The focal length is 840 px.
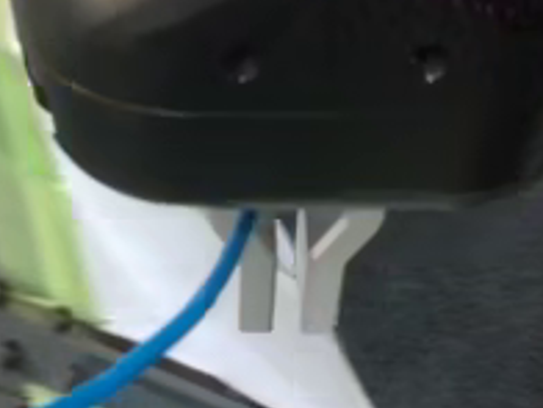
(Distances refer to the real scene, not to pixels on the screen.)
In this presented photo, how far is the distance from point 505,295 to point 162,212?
0.251 metres

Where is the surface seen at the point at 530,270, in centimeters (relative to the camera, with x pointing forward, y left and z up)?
(59.0, -17.8, -4.6)

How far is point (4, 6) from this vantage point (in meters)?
0.527

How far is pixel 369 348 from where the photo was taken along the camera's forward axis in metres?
0.616

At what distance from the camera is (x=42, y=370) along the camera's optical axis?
29.3 cm

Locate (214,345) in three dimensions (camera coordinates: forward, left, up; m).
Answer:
(0.426, 0.029, -0.072)

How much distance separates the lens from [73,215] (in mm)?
401

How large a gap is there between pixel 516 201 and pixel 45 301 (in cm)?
41.2

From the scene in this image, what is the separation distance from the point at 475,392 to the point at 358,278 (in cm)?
14.3

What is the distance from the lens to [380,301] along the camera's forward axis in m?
0.642

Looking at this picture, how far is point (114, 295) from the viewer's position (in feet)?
1.242

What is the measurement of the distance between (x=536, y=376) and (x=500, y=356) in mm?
29

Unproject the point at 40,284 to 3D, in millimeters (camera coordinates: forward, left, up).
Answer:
(333, 93, -32)

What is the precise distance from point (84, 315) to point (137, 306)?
0.049 metres

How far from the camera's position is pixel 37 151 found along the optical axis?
0.417 meters

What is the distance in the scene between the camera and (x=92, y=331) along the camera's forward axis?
34.2 centimetres

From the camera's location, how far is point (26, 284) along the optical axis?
32.5cm

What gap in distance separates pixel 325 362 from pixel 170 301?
17.1cm
